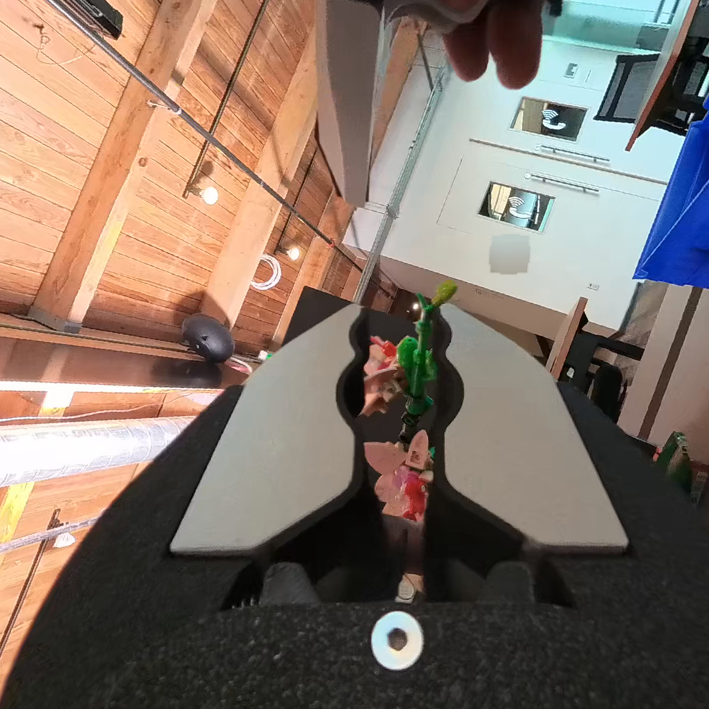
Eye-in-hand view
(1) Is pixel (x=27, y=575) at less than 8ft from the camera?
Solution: No.
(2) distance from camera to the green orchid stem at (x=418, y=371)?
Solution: The depth is 0.5ft.
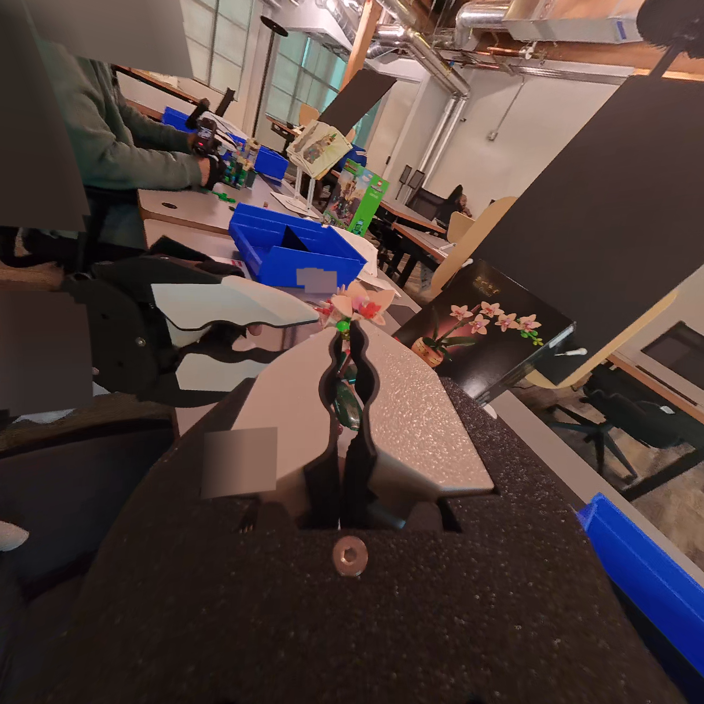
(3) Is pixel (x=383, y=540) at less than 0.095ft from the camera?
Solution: No.
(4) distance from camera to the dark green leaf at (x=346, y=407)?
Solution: The depth is 1.0ft.
